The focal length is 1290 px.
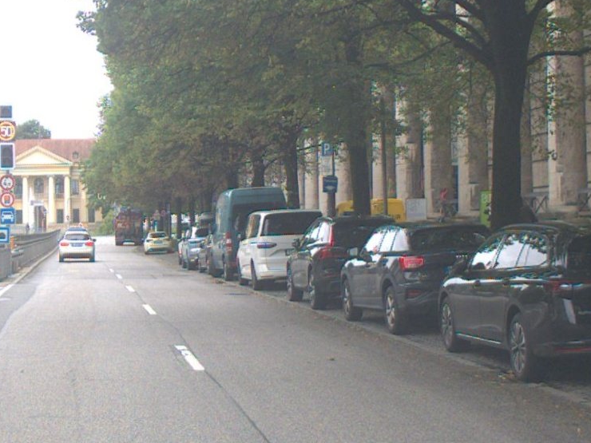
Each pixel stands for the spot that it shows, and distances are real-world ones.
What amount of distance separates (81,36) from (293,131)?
23.7 meters

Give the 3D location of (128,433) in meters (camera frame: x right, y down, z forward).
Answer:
(-1.25, 1.52, 9.65)

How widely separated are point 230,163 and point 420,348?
47.7 meters

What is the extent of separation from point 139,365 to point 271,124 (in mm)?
26213

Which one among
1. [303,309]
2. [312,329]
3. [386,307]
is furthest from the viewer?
[303,309]

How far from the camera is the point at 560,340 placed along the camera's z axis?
1241 centimetres

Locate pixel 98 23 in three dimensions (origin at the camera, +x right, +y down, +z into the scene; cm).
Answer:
(-320, -309, 2086)

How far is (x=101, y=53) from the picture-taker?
21.6 meters

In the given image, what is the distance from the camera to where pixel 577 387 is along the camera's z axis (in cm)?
1268

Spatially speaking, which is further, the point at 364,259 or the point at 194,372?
the point at 364,259

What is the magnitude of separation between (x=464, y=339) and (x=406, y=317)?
9.05 feet

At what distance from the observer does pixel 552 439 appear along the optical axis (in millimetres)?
9739

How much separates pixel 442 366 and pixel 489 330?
26.5 inches

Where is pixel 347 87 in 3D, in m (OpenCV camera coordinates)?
(1.15, -2.92, 29.86)

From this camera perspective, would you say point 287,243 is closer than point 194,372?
No

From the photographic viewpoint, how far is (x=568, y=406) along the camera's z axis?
11546 mm

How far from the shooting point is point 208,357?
617 inches

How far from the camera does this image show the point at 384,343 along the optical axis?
17769 mm

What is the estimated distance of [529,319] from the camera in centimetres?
1277

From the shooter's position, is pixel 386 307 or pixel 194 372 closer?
pixel 194 372

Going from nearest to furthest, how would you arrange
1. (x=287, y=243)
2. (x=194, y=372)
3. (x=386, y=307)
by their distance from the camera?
(x=194, y=372)
(x=386, y=307)
(x=287, y=243)

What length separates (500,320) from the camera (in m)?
14.1

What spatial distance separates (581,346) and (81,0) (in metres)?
11.2
